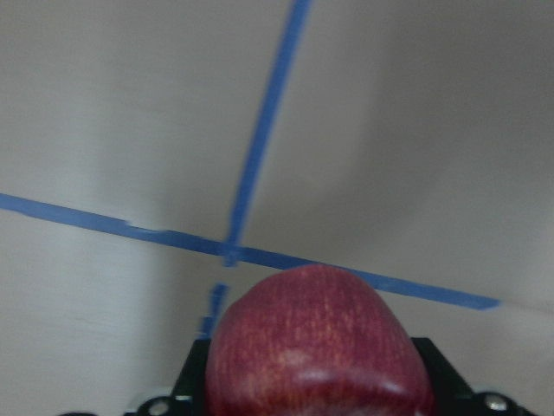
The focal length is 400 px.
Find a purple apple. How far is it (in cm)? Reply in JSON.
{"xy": [310, 344], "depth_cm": 12.8}
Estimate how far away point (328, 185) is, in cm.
24.6
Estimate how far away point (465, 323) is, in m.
0.275
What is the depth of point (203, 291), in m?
0.256
